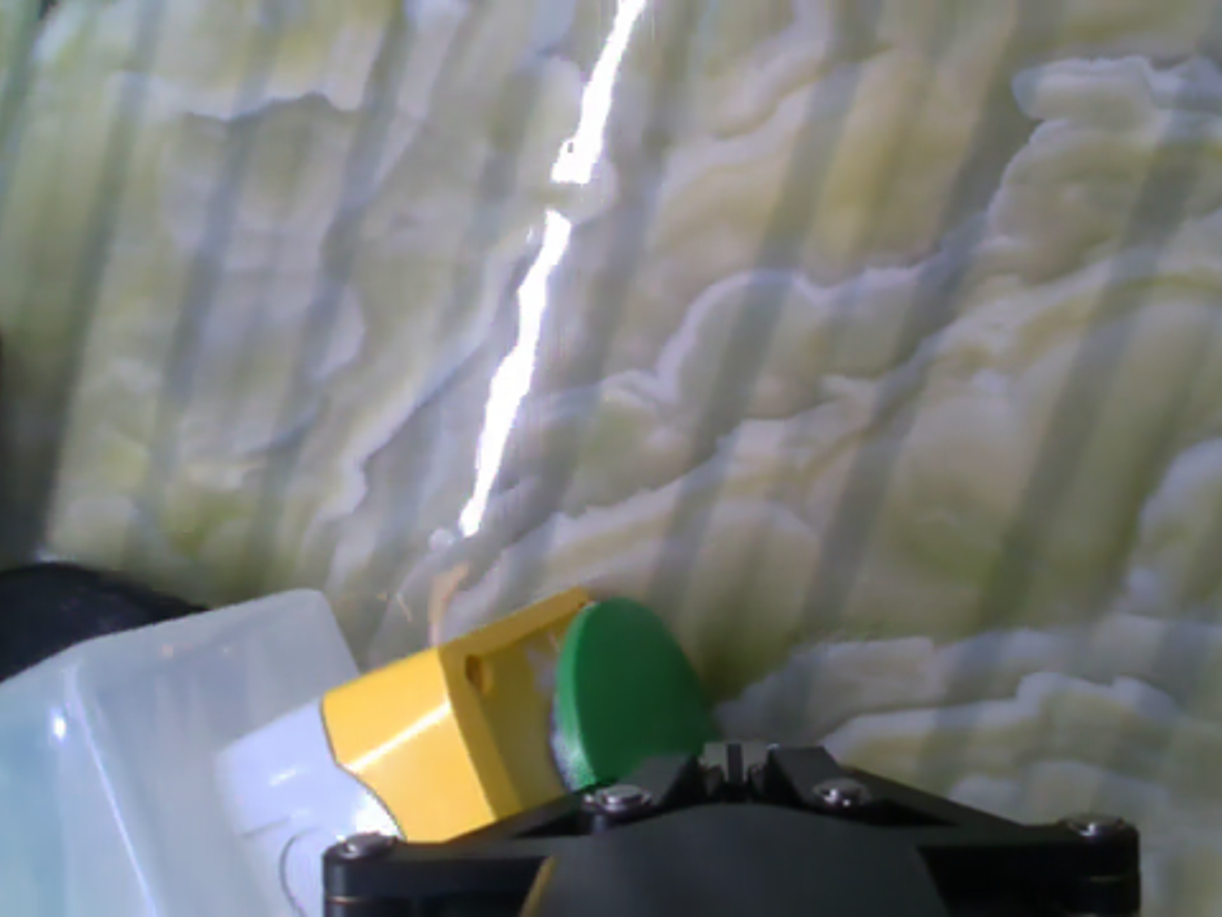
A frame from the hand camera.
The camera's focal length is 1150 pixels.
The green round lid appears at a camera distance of 24 centimetres.
